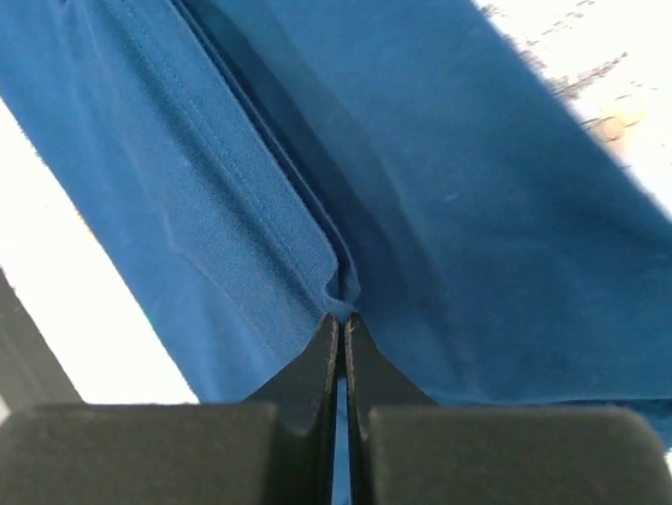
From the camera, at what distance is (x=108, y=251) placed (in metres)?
0.26

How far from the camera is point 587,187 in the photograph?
0.14 meters

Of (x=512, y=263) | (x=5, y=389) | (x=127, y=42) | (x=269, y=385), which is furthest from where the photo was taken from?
(x=5, y=389)

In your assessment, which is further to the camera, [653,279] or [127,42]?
[127,42]

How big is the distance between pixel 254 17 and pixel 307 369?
0.14 metres

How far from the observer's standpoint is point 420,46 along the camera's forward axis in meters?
0.15

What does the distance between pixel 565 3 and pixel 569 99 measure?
0.088 feet

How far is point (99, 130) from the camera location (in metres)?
0.24

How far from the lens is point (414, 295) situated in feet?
0.57

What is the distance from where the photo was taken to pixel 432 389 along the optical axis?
18.1 cm

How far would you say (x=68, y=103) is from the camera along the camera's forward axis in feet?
0.82

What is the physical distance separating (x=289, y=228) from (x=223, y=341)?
10.0 centimetres

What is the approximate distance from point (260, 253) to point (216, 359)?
0.319 feet

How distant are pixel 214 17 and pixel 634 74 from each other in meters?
0.15

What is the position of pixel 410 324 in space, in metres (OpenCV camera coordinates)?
(0.028, 0.027, 0.178)

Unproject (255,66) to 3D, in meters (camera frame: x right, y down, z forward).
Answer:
(-0.030, -0.071, 0.182)

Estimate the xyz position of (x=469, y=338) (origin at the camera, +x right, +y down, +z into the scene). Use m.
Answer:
(0.048, 0.031, 0.168)

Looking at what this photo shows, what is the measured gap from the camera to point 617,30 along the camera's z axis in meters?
0.13

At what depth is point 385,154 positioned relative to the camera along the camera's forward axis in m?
0.17

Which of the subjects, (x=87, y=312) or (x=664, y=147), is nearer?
(x=664, y=147)

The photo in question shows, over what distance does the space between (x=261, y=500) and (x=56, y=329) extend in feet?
1.15

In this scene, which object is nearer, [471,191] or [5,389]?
[471,191]

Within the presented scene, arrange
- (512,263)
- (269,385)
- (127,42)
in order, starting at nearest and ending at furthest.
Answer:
(269,385)
(512,263)
(127,42)
